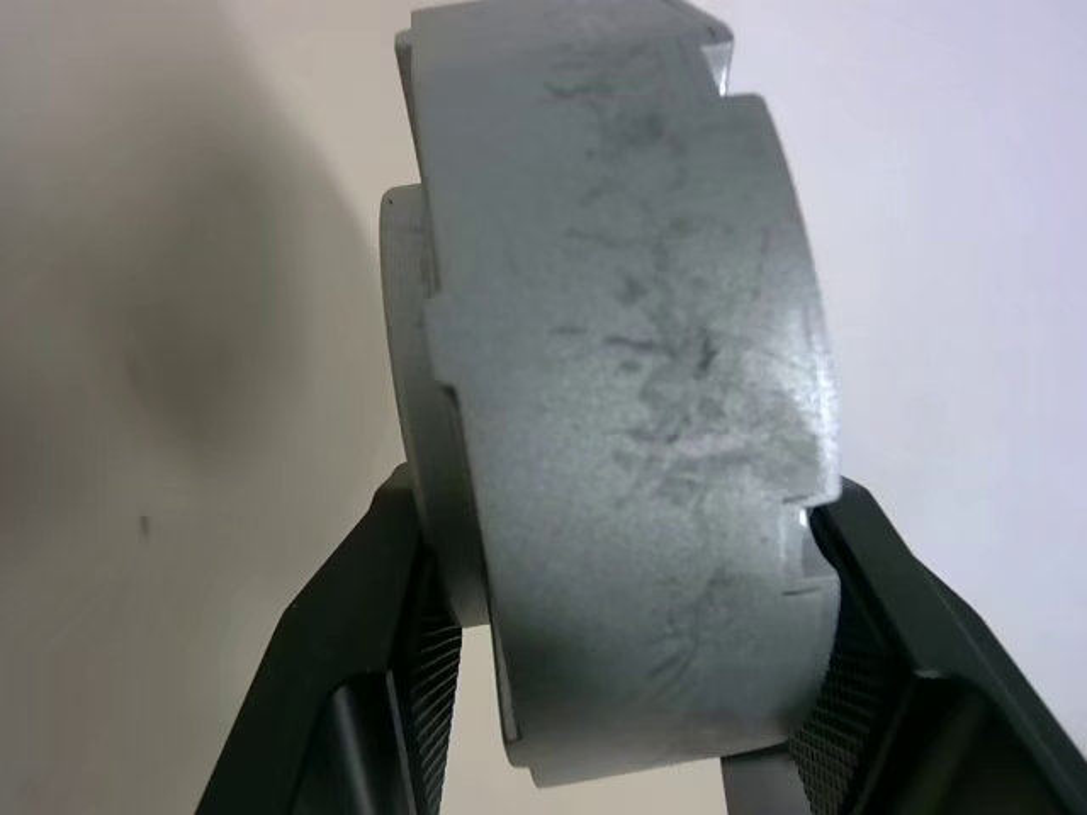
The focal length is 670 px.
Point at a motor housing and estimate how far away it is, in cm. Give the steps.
Pixel: (629, 427)
Edges: (458, 403), (826, 341)
Apparent span = √((826 − 458)² + (403 − 341)²) = 373 px
Real span ≈ 3.2 cm
Depth = focal length × real span / apparent span = 670 × 3.2 / 373 = 5.7 cm
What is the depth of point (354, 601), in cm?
6.5
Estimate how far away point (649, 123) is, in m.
0.06
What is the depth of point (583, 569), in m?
0.06
